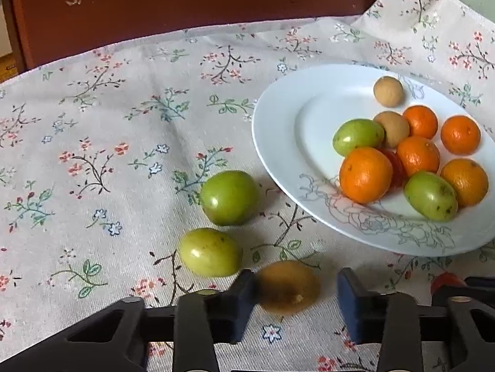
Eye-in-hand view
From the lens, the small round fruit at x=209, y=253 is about 158 millimetres away.
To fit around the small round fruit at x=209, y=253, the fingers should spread 32 millimetres.
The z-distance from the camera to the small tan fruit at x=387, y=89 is 279 millimetres.
